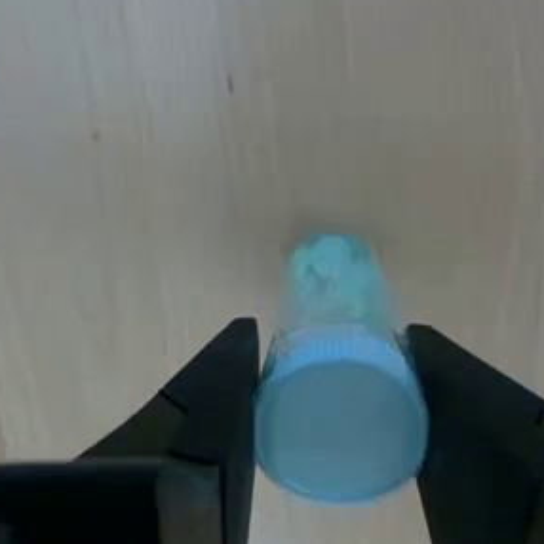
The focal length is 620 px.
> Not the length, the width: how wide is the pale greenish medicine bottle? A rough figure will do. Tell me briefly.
Maybe 2 centimeters.
